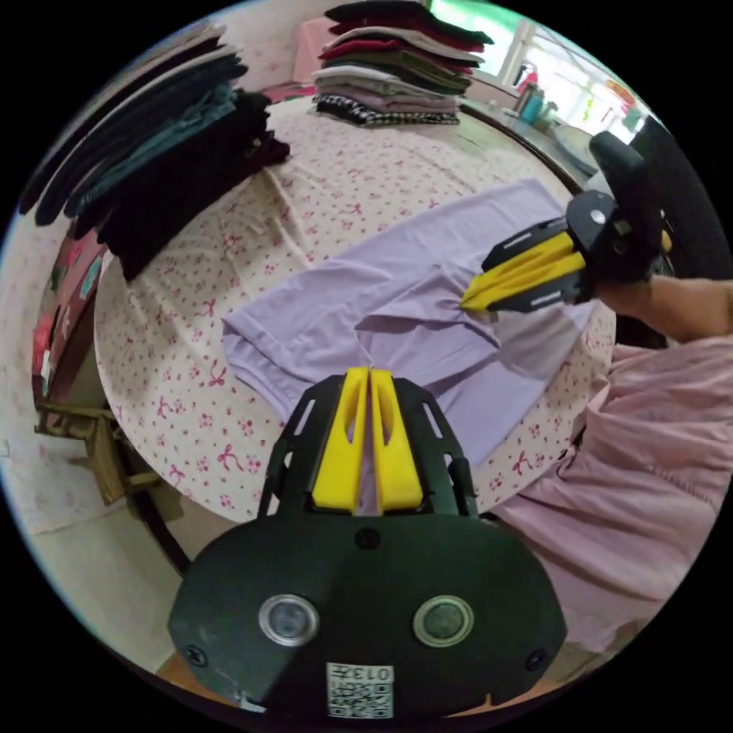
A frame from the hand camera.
At what distance from the camera does the point at (196, 360) appear? A rough figure will do.
Answer:
22 centimeters
What's the depth of the point at (533, 392) in this frame? A rough figure will do.
Answer:
23 centimeters
Which of the point at (473, 195) and the point at (440, 273) is at the greater distance from the camera?
Answer:
the point at (473, 195)
Estimate how far from the lens the point at (360, 299) is. A rough figure will do.
Answer:
23 centimeters
How long would a straight line from the point at (473, 195) to the point at (207, 498) be? A rough figure will do.
Answer:
62 centimeters
Determine the distance from the point at (440, 273) to the point at (196, 360). A rough figure will do.
Answer:
32 centimeters
